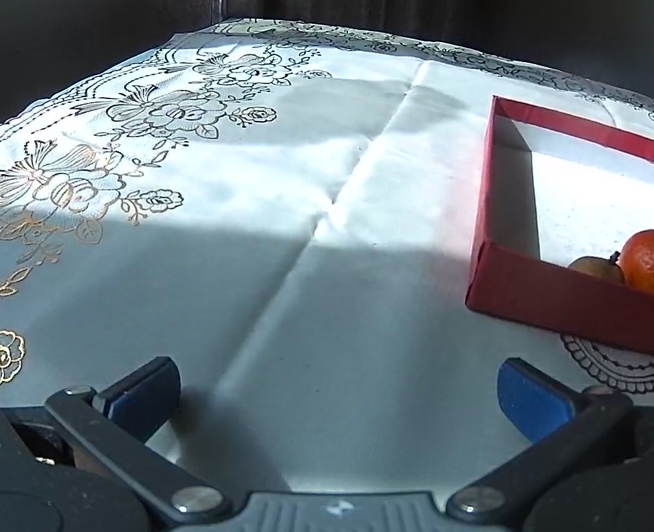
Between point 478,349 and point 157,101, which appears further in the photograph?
point 157,101

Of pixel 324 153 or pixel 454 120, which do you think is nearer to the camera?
pixel 324 153

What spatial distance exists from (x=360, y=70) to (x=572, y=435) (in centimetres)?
41.0

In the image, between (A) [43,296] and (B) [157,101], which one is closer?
(A) [43,296]

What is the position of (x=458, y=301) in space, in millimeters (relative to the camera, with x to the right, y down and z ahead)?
(55, 15, 197)

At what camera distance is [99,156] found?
273 mm

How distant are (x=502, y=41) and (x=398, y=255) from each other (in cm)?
119.0

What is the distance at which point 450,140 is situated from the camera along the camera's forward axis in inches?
12.57

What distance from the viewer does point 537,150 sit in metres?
0.313

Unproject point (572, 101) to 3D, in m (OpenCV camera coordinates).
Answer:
(0.249, -0.166, 0.425)

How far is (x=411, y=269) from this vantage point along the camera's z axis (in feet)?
0.692

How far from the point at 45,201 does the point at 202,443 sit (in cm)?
17.4

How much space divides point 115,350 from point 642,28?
1.275 meters

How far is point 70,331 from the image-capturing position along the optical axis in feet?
0.552

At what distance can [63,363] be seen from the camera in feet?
0.511

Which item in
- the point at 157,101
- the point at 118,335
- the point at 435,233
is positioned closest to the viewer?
the point at 118,335

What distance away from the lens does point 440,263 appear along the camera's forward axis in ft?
0.707

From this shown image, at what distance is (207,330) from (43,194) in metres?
0.146

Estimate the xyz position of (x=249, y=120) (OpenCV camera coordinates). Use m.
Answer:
(-0.054, -0.100, 0.319)

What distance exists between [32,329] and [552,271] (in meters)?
0.203

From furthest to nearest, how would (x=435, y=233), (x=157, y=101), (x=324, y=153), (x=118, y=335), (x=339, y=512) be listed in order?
(x=157, y=101), (x=324, y=153), (x=435, y=233), (x=118, y=335), (x=339, y=512)

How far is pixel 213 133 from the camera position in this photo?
0.302 metres

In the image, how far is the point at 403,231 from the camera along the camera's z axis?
0.764 feet
